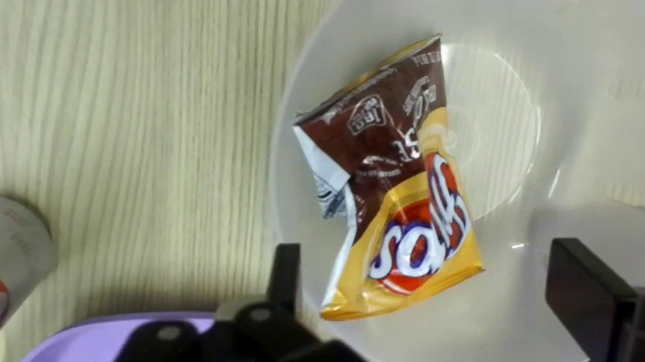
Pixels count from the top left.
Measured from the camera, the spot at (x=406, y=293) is 0.250 m away.
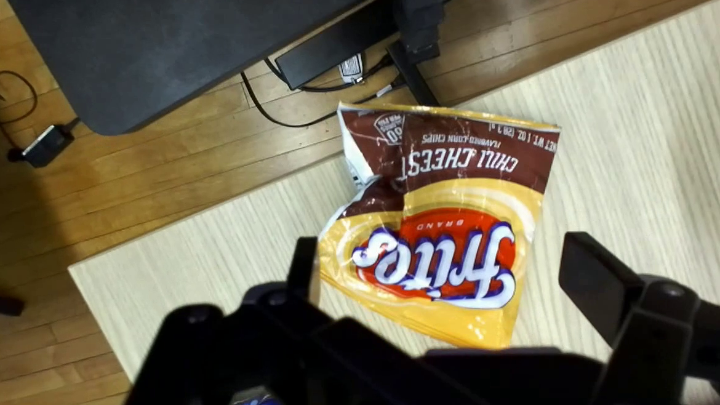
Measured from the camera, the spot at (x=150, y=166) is 1.040 m away.
